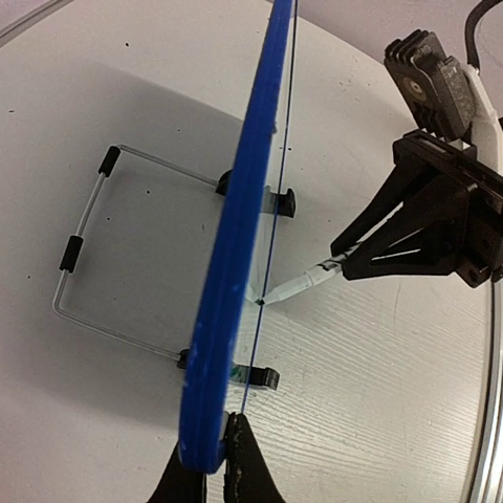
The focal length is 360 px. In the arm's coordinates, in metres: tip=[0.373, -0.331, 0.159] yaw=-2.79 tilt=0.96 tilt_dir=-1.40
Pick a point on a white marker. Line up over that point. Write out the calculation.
White marker: at (329, 267)
Spot straight below the gripper: (164, 422)
Offset right in the picture ≈ 0.076 m
Offset up in the picture ≈ 0.082 m
Picture right, in the arm's axes = (cos(yaw), sin(yaw)) = (cos(-2.79), sin(-2.79)) = (-0.939, -0.344)
Picture up, in the arm's axes = (-sin(yaw), cos(yaw)) = (0.344, -0.939)
Move = offset right · picture right + offset up · picture up = 0.076 · (-0.939, -0.344) + 0.082 · (0.344, -0.939) = (-0.043, -0.103) m
New position = tip + move = (0.373, -0.331) + (-0.043, -0.103) = (0.330, -0.434) m
Length of the move = √((-0.043)² + (-0.103)²) = 0.112 m
Lined up before the move (within 0.02 m)? 0.112 ≥ 0.02, so no
